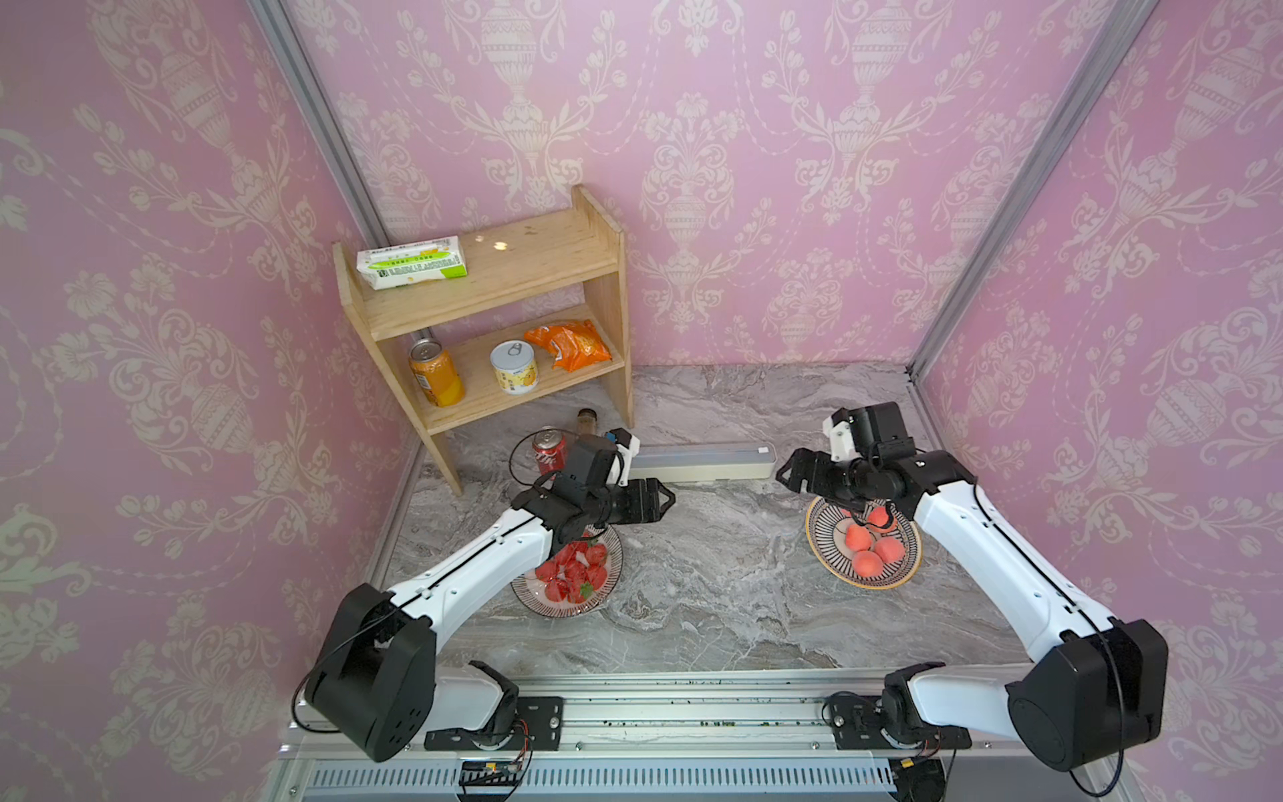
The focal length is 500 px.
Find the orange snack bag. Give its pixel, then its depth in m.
(577, 345), 0.910 m
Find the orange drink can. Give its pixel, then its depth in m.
(438, 375), 0.809 m
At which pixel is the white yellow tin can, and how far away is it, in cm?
(512, 362), 86.8 cm
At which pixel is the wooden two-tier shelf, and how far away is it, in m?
(538, 309), 1.128 m
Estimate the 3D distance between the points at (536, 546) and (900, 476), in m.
0.427
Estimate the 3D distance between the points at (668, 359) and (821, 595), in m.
0.646
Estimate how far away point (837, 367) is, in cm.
124.1
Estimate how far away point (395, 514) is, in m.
1.042
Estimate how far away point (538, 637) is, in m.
0.838
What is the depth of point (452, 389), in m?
0.847
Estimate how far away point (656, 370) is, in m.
1.239
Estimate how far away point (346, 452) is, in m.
0.916
